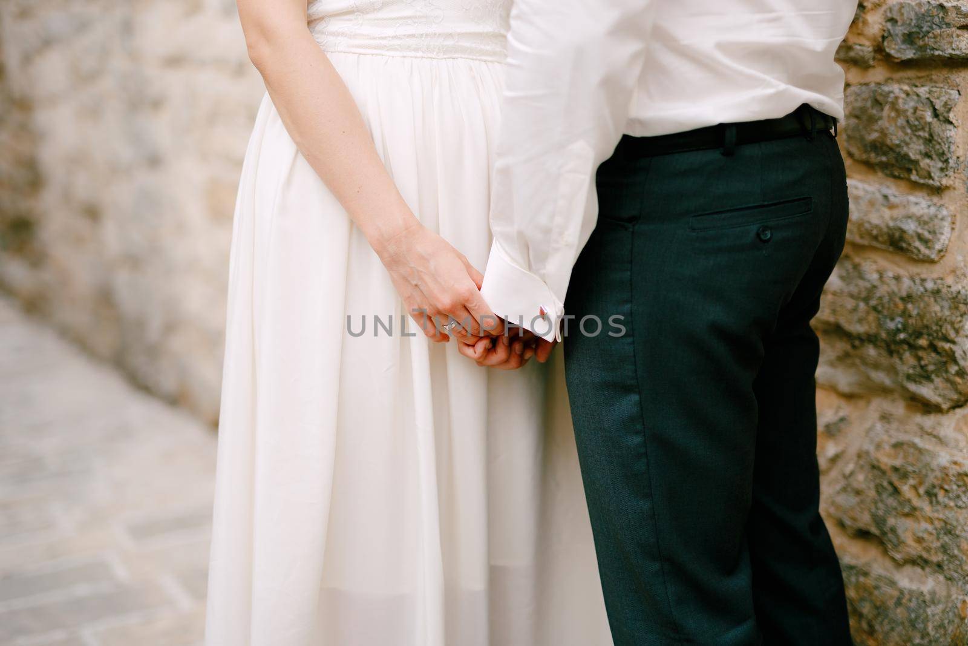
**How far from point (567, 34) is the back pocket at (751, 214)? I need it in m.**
Roughly 0.28 meters.

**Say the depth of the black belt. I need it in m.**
Roughly 1.51 meters.

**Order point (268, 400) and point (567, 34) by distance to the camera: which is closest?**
Point (567, 34).

